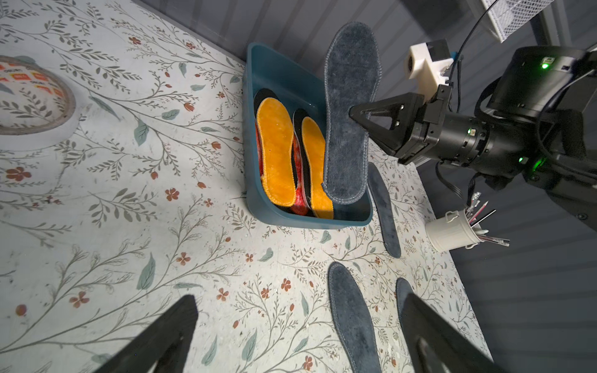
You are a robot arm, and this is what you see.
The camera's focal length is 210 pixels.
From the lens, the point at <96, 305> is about 8 in away.
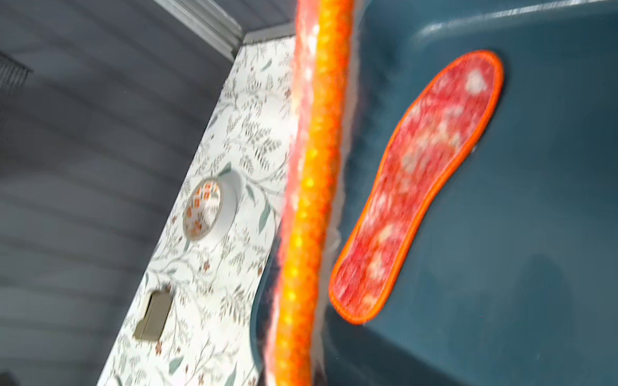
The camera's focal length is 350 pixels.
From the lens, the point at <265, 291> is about 12 in away.
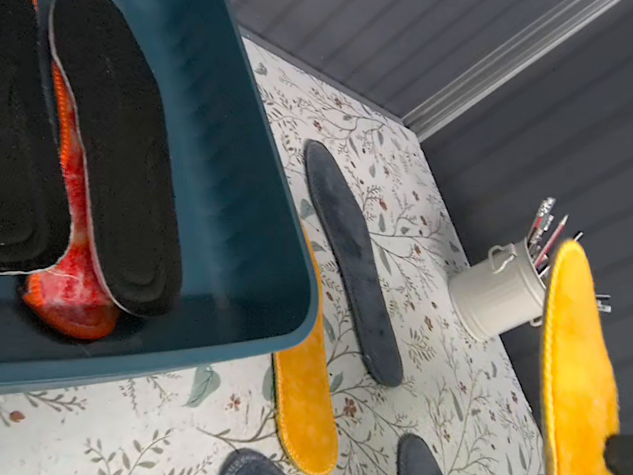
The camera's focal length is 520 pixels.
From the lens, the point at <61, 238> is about 10 in away.
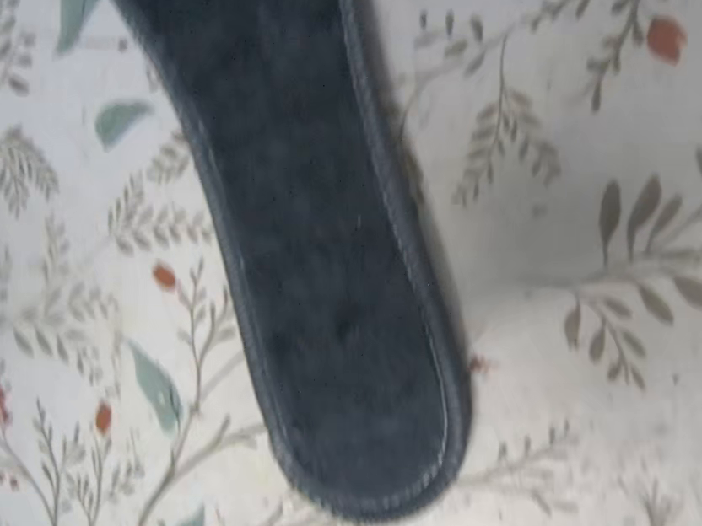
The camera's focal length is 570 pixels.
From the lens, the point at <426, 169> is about 6 in away.
